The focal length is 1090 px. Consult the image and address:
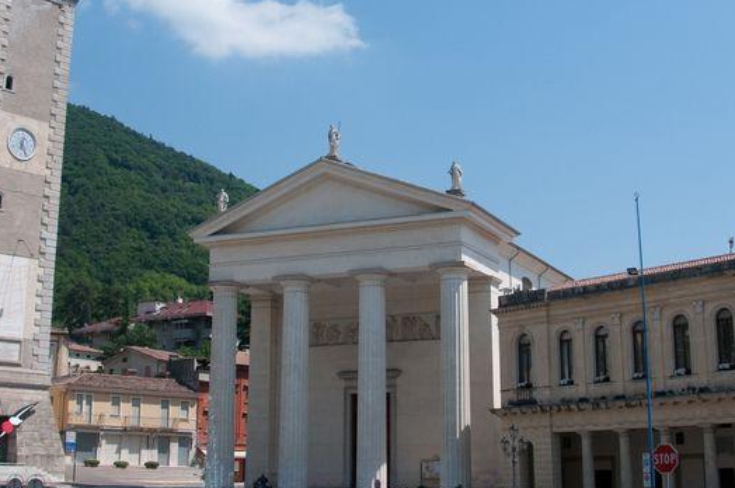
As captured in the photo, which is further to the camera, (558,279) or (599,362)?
(558,279)

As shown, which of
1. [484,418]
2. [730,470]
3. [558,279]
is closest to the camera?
[730,470]

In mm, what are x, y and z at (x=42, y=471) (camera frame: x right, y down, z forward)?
(-16115, 11270, 55196)

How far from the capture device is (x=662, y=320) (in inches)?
1744

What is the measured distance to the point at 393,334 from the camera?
56.6m

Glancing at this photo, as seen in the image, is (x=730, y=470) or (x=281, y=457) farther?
(x=281, y=457)

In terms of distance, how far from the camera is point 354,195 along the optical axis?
5257 cm

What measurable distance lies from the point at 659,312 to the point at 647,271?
387 cm

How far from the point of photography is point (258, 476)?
53.4m

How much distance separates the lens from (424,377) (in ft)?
181

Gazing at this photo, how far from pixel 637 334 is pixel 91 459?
43.4 m

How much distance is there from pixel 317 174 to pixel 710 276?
1956cm

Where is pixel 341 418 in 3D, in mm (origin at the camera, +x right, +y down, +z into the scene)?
(-1344, 9054, 57506)

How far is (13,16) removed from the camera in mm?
57942

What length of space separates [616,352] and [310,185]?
17.0 meters

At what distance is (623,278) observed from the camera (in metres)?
46.1

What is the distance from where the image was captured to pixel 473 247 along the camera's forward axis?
167 ft

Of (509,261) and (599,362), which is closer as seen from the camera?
(599,362)

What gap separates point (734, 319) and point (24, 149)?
36.8 m

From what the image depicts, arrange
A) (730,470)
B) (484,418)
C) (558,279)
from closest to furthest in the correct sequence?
1. (730,470)
2. (484,418)
3. (558,279)

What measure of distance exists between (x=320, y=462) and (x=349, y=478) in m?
1.82

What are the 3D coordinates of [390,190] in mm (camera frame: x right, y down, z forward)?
(1092, -2552, 51248)

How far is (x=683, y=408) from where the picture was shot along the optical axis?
42.7m
